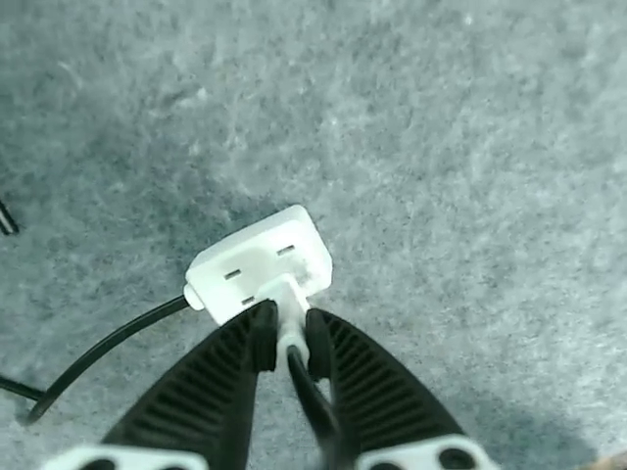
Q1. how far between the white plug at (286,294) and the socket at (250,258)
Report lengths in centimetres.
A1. 1.8

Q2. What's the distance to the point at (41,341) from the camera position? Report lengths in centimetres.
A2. 19.4

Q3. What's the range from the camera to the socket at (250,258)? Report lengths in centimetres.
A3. 15.4

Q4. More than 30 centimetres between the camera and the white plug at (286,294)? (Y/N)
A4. N

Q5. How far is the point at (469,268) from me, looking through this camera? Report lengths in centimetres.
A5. 17.2

